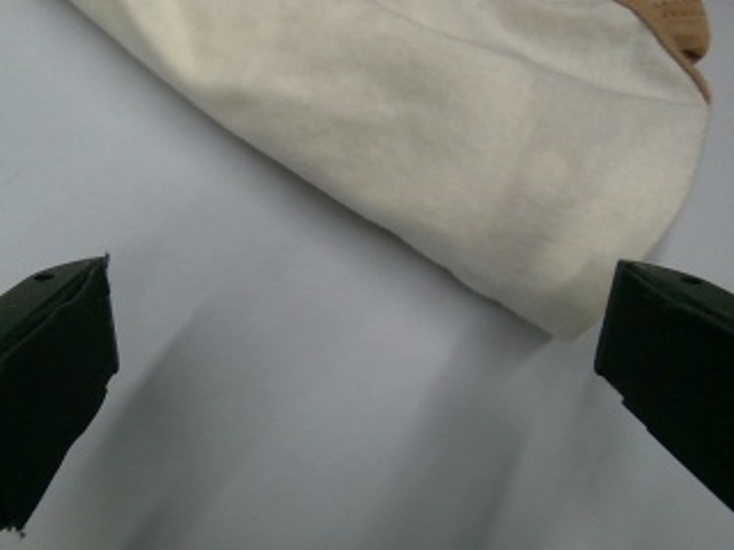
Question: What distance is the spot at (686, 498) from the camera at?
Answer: 4.5 in

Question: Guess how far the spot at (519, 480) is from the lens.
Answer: 4.3 in

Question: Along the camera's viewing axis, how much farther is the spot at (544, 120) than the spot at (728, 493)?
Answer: 1.4 in

